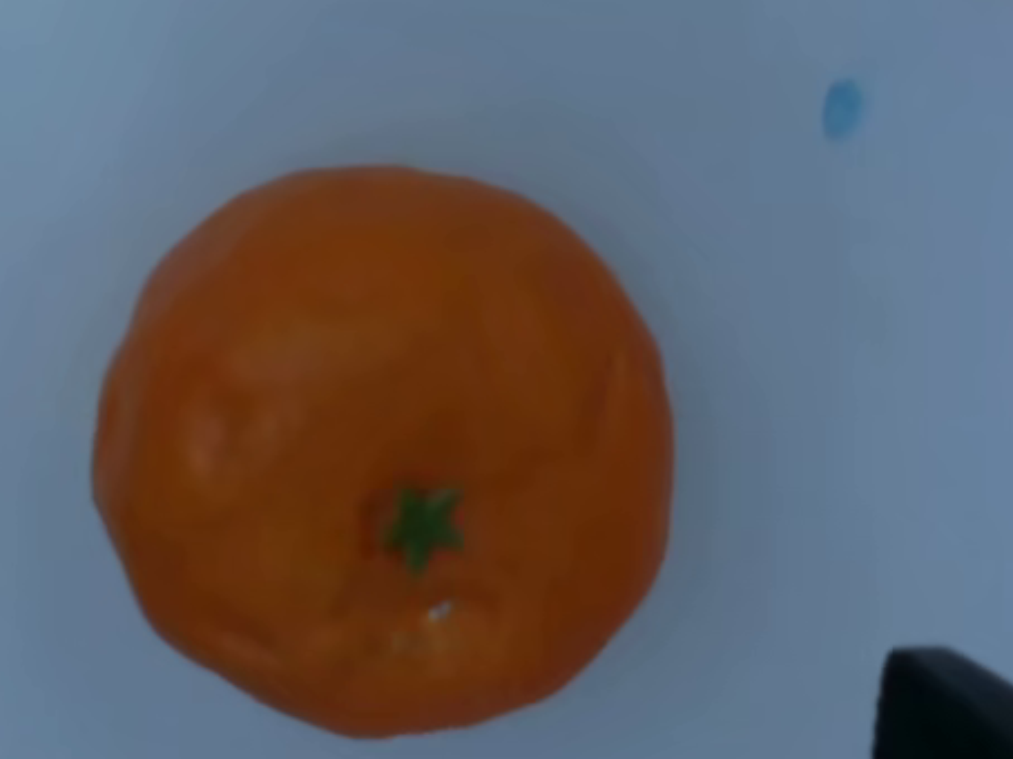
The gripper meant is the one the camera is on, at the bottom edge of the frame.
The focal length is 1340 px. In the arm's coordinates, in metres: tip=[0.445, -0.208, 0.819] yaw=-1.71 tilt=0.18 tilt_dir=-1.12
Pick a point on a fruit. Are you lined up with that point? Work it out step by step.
Fruit: pixel (382, 447)
Going straight down, the gripper lands at: (305, 544)
Error right in the image ≈ 0.010 m
Error up in the image ≈ 0.011 m
Image right, in the arm's axes = (cos(yaw), sin(yaw)) = (cos(-1.71), sin(-1.71)) = (-0.139, -0.990)
Image up, in the arm's axes = (-sin(yaw), cos(yaw)) = (0.990, -0.139)
Move = error right × image right + error up × image up = 0.010 × (-0.139, -0.990) + 0.011 × (0.990, -0.139) = (0.009, -0.011) m
New position = tip + move = (0.445, -0.208) + (0.009, -0.011) = (0.454, -0.219) m
Distance to move = √(0.009² + (-0.011)²) = 0.014 m
Lined up (within 0.02 m)? 0.014 < 0.02, so yes
